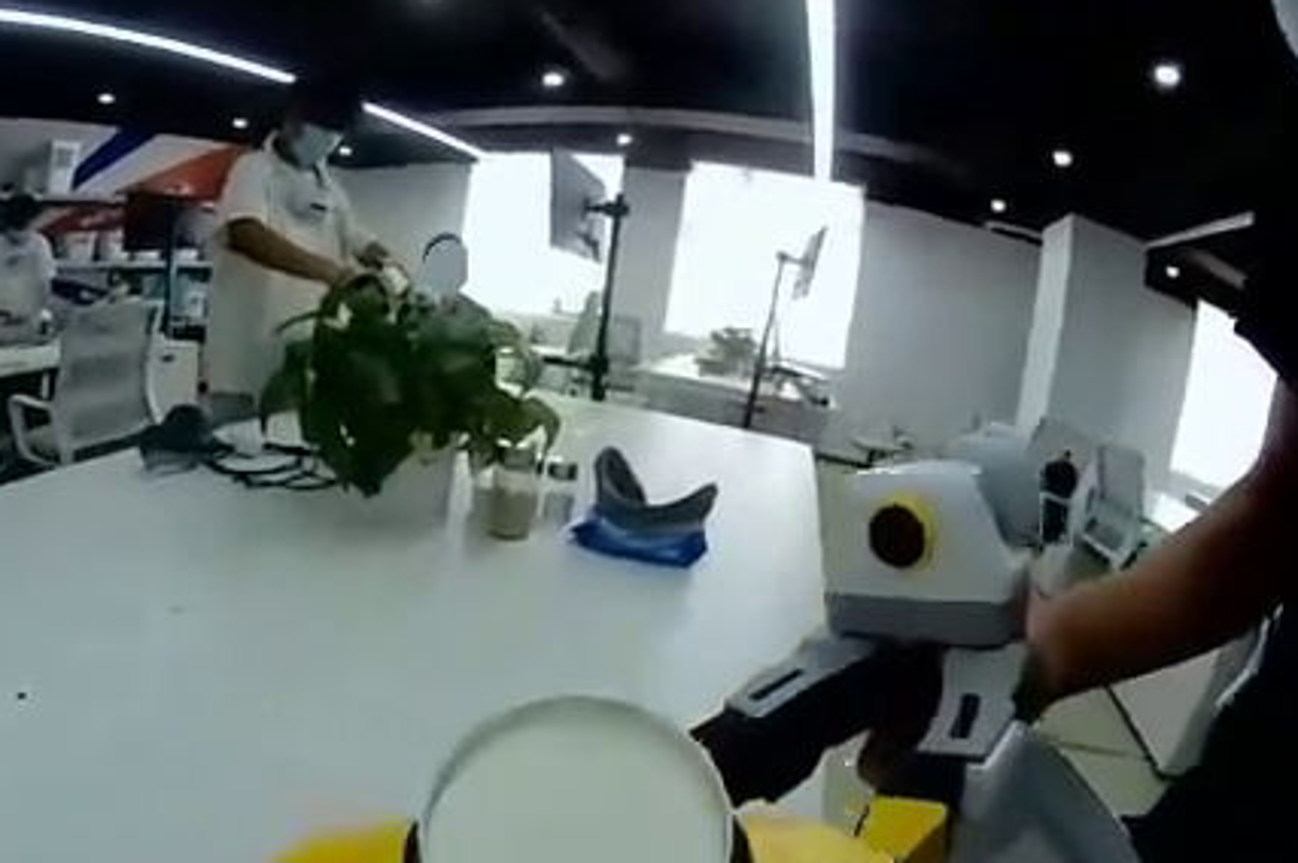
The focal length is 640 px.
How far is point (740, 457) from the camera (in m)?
1.575
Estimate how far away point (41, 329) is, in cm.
265.3
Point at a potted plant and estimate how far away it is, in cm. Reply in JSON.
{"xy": [387, 378], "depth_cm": 72.2}
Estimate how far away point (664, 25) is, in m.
3.281
